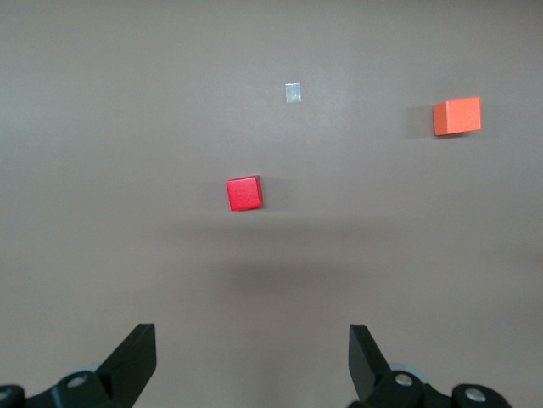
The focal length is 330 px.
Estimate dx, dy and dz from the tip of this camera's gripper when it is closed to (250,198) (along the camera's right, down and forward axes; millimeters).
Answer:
(-27, -77, 364)

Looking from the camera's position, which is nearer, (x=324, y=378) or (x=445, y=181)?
(x=445, y=181)

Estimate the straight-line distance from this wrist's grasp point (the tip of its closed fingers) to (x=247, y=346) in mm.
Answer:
494

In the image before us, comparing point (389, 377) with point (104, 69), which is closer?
point (389, 377)

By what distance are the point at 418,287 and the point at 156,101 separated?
1.826 feet

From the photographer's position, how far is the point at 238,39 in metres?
0.530

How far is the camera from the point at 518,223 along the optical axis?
0.552 metres

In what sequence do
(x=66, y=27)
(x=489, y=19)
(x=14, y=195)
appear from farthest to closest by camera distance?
(x=14, y=195) > (x=66, y=27) > (x=489, y=19)

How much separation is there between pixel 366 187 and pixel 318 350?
313mm

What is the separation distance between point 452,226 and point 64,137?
27.14 inches

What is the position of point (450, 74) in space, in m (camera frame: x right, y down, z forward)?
(0.282, -0.213, 0.521)

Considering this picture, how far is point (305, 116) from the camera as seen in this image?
54.3cm

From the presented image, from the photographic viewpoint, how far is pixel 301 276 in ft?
1.929

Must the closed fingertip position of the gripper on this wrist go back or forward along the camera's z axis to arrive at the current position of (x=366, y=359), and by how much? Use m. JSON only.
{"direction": "back", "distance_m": 0.044}

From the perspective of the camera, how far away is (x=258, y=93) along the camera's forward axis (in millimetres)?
541

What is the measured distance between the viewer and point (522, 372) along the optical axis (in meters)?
0.593

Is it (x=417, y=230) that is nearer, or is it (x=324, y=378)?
(x=417, y=230)

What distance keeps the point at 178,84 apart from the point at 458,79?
45.5 centimetres

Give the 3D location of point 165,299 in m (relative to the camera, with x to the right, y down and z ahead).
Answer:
(-0.203, 0.170, 0.609)

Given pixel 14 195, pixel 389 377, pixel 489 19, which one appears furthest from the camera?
pixel 14 195

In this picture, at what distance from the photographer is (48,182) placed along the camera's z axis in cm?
58.5

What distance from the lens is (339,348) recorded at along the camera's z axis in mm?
606

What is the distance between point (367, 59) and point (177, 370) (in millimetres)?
653

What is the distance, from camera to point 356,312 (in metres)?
0.593

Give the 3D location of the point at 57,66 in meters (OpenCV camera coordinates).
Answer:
(-0.368, -0.239, 0.552)

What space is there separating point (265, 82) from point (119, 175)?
301mm

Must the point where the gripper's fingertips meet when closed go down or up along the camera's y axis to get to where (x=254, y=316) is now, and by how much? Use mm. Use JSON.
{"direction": "down", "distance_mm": 138}
